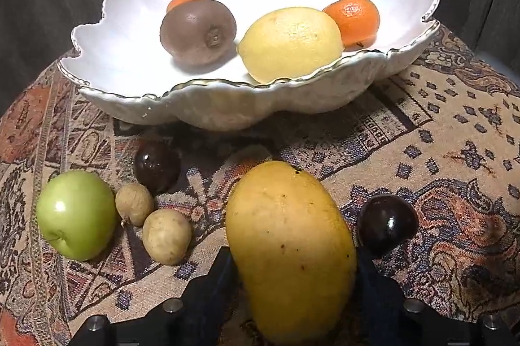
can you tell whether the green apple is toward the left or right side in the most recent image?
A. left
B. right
A
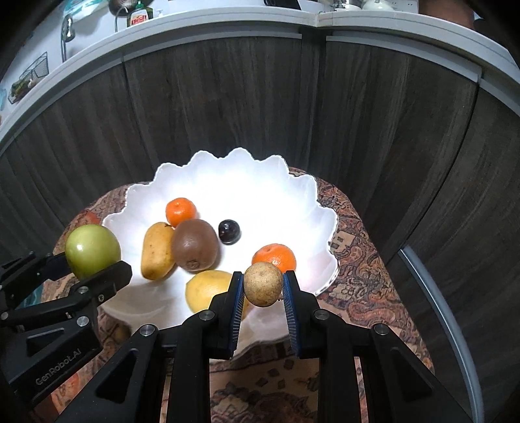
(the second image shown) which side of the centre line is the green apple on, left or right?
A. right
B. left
B
